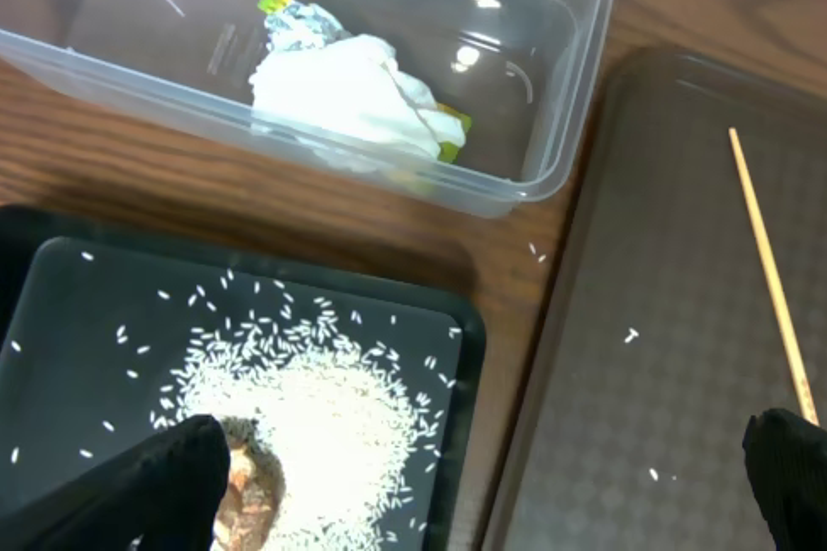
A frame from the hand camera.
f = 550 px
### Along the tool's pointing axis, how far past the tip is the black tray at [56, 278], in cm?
Approx. 20 cm.

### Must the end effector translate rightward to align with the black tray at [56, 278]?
No.

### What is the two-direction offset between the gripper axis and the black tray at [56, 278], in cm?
25 cm left / 8 cm down.

